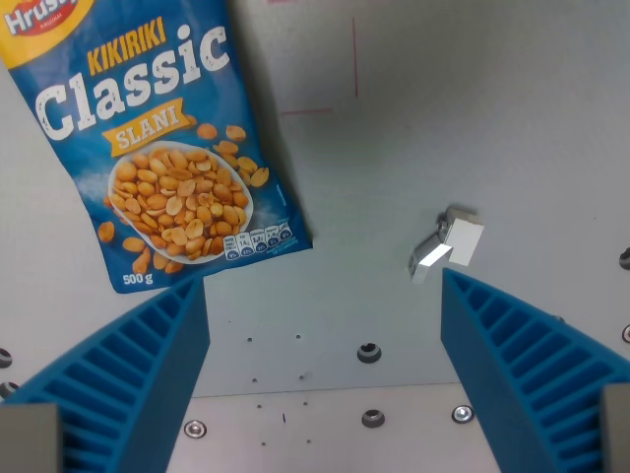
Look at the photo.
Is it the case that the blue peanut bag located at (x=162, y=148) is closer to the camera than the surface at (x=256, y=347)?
yes
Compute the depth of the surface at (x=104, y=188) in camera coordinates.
461 millimetres
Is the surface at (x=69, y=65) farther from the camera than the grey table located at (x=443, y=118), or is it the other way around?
the grey table located at (x=443, y=118)
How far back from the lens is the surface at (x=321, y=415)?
621 millimetres
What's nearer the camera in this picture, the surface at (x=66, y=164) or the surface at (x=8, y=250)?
the surface at (x=66, y=164)
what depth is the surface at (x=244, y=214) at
469 millimetres
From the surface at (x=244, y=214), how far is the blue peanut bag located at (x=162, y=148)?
80 millimetres
